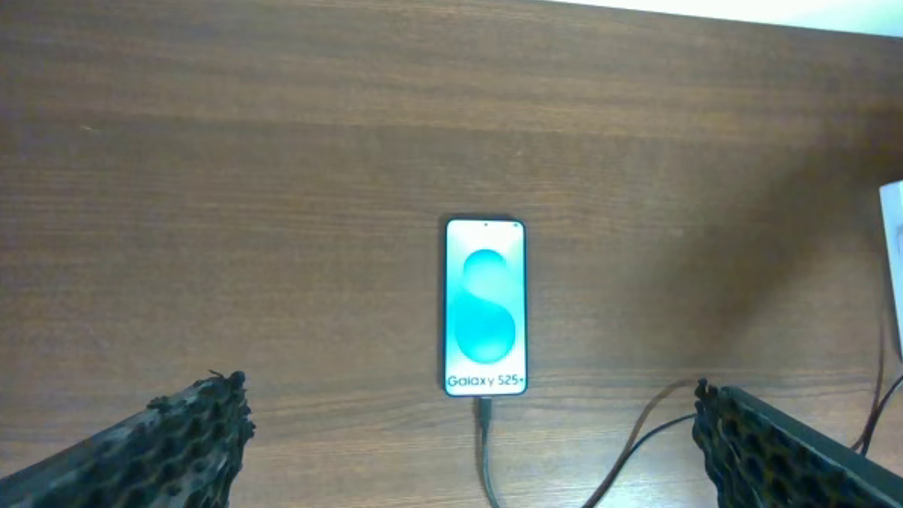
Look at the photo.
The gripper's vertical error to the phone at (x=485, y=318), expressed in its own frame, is 19.1 cm down.
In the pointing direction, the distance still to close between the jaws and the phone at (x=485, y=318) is 29.6 cm.
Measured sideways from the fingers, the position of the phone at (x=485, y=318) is 0.2 cm to the right.
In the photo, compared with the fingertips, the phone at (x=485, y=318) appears higher.
